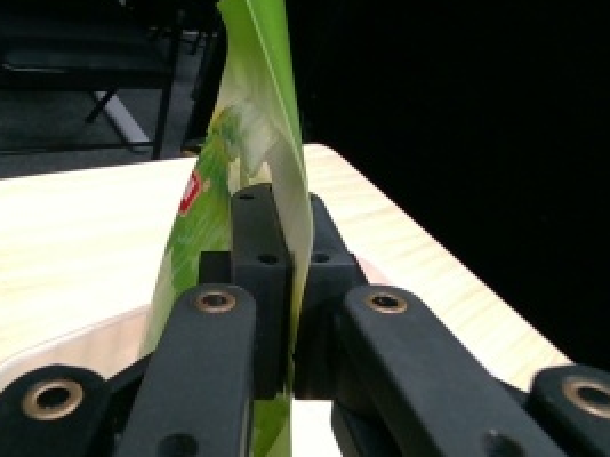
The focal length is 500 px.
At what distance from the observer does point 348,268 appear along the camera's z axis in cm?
8.6

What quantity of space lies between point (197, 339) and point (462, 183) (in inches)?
34.35

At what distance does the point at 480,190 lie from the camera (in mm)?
866

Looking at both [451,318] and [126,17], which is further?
[126,17]

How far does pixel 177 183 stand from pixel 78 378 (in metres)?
0.40

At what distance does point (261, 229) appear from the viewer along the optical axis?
0.315 feet

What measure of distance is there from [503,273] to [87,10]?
106.8 centimetres

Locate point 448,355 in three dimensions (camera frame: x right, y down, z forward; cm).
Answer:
(1.9, 1.7, 6.8)

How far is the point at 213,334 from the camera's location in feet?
0.22

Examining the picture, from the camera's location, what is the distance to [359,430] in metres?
0.08

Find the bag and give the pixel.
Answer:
(245,147)

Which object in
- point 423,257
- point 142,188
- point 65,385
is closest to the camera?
point 65,385

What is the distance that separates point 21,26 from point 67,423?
113.8cm

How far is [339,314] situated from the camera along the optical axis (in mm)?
81

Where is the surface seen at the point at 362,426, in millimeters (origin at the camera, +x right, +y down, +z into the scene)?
(9, 30, 78)

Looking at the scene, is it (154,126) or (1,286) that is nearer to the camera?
(1,286)

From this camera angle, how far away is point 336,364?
0.277ft

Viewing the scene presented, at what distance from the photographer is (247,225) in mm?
97
